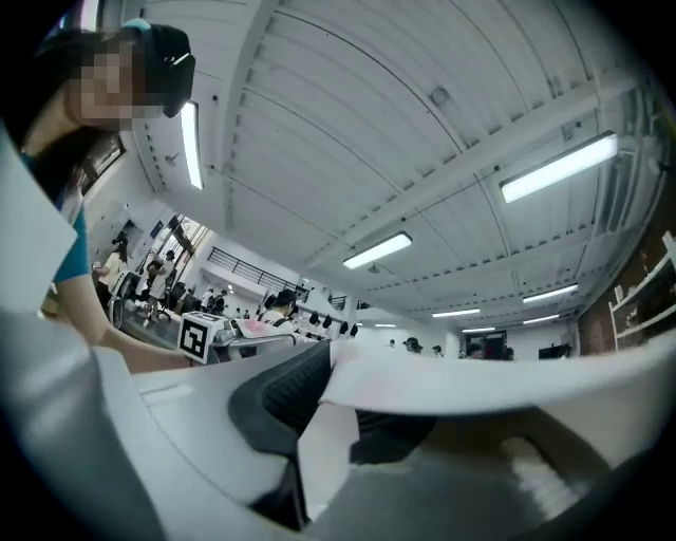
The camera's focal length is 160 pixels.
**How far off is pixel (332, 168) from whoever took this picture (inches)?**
around 60.9 inches

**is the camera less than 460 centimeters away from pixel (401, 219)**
yep

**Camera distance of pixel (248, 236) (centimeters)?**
around 325.5 centimeters

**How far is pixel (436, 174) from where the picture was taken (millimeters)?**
around 1220 millimeters

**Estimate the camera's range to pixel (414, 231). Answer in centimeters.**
around 203.0 centimeters

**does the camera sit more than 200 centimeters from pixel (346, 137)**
nope

